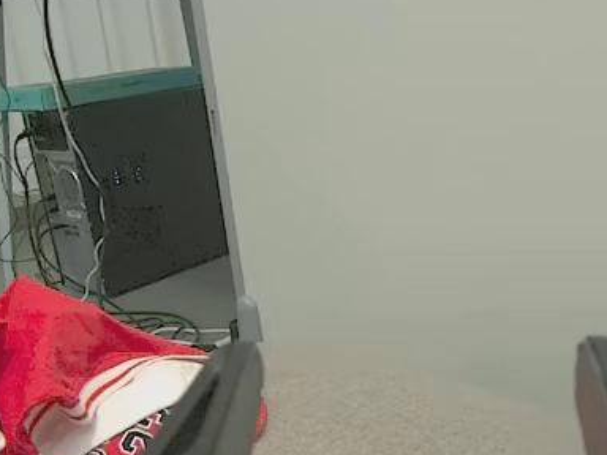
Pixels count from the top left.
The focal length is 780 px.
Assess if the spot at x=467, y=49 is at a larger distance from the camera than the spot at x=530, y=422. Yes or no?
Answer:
Yes.
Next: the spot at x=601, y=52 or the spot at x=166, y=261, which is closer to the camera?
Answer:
The spot at x=601, y=52.
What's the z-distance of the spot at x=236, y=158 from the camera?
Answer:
Approx. 103.8 centimetres.
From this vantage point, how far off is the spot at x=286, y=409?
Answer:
Approx. 50.8 centimetres.
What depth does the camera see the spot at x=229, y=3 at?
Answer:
Approx. 97.0 centimetres.
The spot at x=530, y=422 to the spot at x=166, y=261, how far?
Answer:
Approx. 155.3 centimetres.
